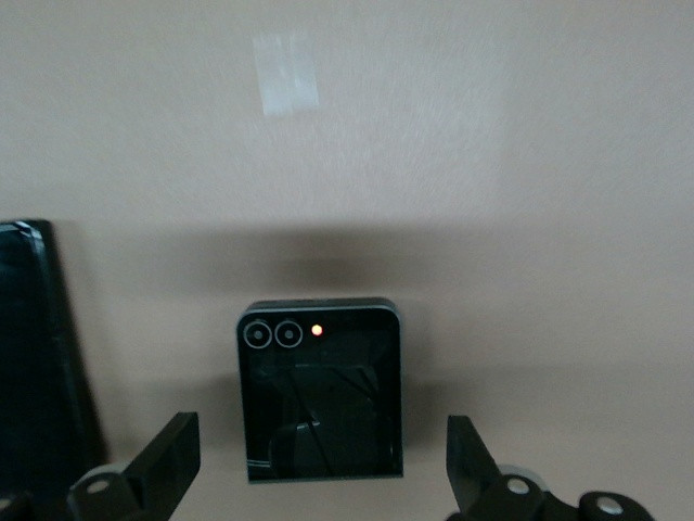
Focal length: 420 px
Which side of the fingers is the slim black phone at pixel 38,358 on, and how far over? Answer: left by 128 millimeters
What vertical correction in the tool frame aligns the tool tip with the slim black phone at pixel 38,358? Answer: up by 19 millimeters
